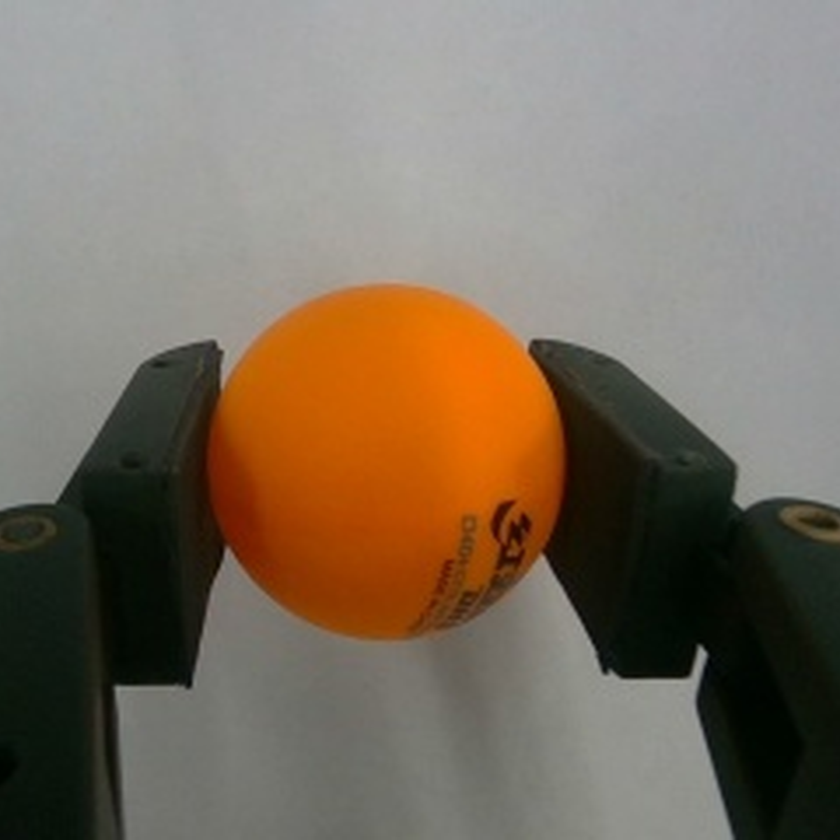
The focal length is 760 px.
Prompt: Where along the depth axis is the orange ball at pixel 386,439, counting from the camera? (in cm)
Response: approx. 8.1 centimeters

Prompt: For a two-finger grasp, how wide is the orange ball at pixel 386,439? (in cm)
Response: approx. 4.2 centimeters

